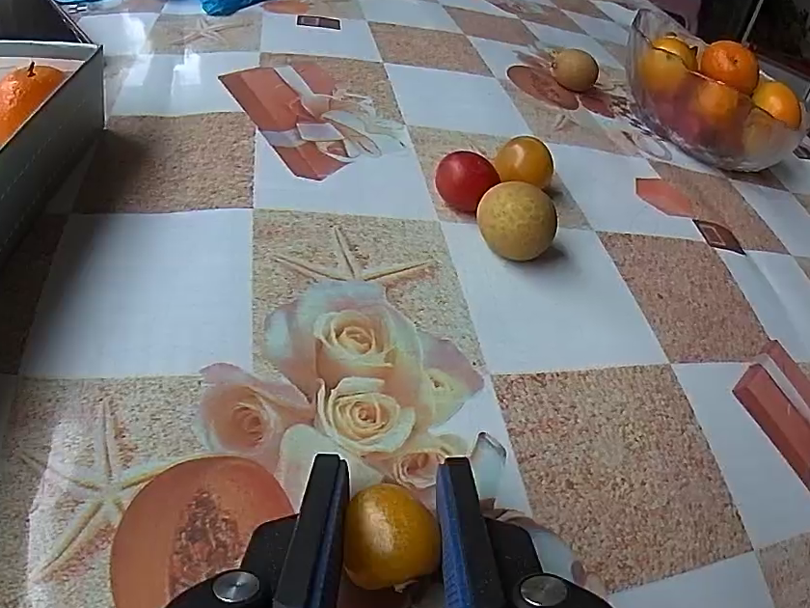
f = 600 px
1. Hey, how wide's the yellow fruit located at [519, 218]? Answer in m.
0.025 m
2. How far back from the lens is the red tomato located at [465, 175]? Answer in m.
0.198 m
